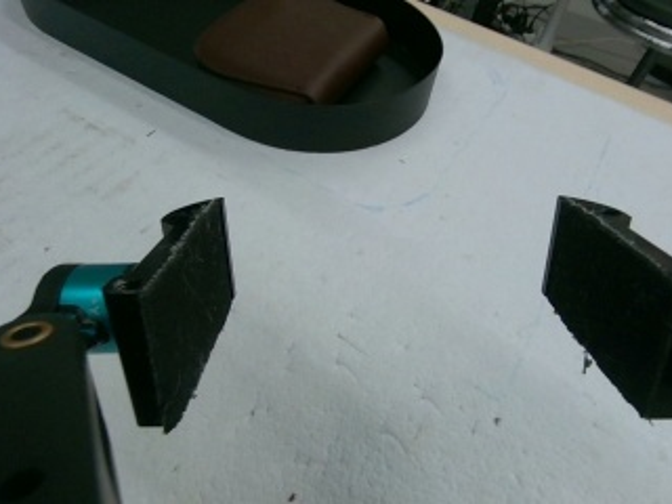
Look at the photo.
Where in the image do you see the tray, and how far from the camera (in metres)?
[328, 131], 0.23 m
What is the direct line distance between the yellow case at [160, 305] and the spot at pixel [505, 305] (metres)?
I can't see the yellow case here.
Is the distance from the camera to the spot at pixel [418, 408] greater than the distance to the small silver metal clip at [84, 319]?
No small silver metal clip in view, so I can't say.
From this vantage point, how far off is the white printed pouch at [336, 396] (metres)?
I don't see a white printed pouch.
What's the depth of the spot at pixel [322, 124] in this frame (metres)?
Depth: 0.23 m.
